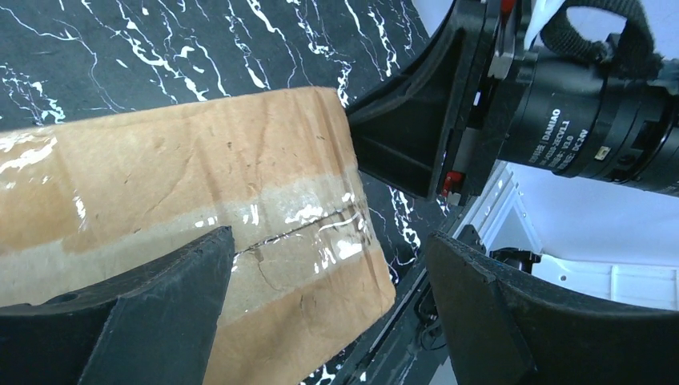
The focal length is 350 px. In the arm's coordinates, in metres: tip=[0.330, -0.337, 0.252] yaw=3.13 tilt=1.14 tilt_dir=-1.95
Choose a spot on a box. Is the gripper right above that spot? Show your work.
Box: pixel (177, 176)
Going straight down, the gripper lands at: (299, 237)
Offset right in the picture: about -0.057 m
Offset up in the picture: about 0.022 m
Picture right, in the arm's axes = (cos(yaw), sin(yaw)) = (cos(3.13), sin(3.13)) = (-1.000, 0.012)
Picture up, in the arm's axes = (-sin(yaw), cos(yaw)) = (-0.012, -1.000)
Move = offset right * picture right + offset up * picture up = -0.057 * (-1.000, 0.012) + 0.022 * (-0.012, -1.000) = (0.057, -0.023) m
New position = tip + move = (0.330, -0.337) + (0.057, -0.023) = (0.387, -0.360) m
Distance to move = sqrt(0.057^2 + (-0.023)^2) = 0.061 m
Lined up (within 0.02 m)? 0.061 >= 0.02, so no
